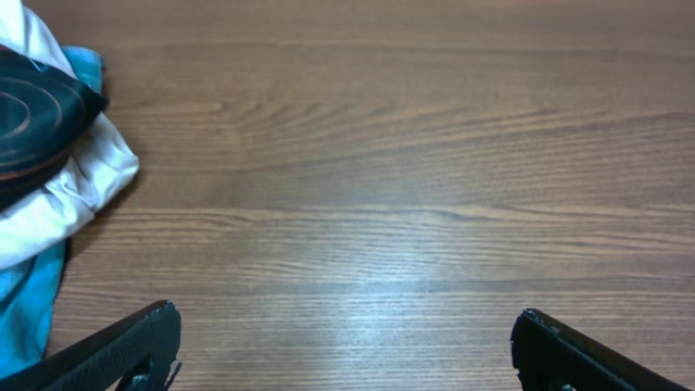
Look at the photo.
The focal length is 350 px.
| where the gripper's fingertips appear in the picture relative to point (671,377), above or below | above |
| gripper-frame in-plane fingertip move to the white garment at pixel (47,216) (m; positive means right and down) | -0.216, 0.051 |
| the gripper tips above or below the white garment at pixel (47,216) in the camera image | below |
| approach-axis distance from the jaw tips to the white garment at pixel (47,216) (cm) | 14.7 |
